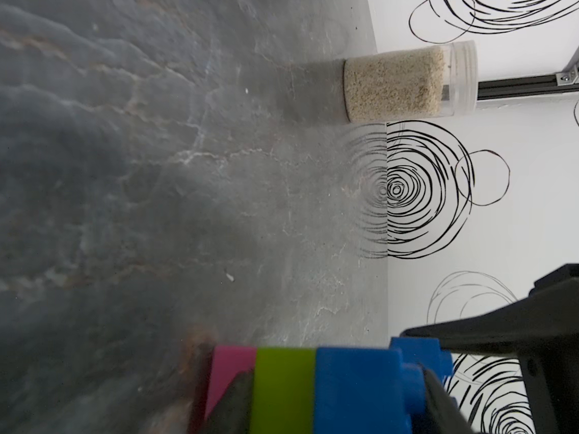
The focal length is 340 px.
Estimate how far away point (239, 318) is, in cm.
13.4
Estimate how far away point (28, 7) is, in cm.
6.4
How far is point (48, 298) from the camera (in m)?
0.066
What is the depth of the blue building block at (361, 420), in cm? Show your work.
Actual size ~ 2.0 cm
Edge pixels: (313, 420), (410, 420)
Apparent size = 410 - 313 = 97 px
Depth = focal length * actual size / apparent size = 340 * 2.0 / 97 = 7.0 cm
